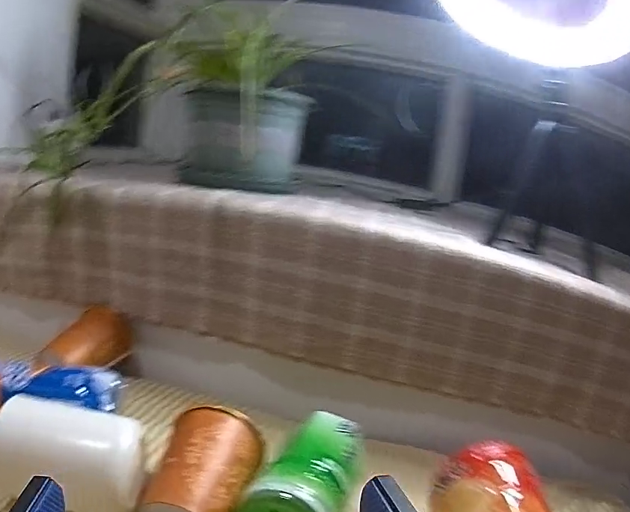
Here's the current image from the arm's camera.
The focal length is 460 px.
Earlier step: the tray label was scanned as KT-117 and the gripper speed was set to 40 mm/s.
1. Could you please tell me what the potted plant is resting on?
The potted plant is on the cloth-covered ledge by the window.
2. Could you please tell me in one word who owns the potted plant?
Unknown
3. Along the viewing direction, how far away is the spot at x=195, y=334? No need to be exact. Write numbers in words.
Four hundred twenty-eight millimetres.
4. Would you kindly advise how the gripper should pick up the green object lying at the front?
Please grip it gently around its middle, as it is lying down and could roll or be squashed.
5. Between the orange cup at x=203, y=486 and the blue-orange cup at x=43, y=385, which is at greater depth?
The blue-orange cup.
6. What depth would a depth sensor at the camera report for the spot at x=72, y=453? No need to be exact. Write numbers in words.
Two hundred twenty-four millimetres.
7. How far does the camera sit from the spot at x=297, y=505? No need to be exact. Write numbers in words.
Two hundred twenty-nine millimetres.
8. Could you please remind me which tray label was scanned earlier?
The tray label scanned earlier was KT-117.
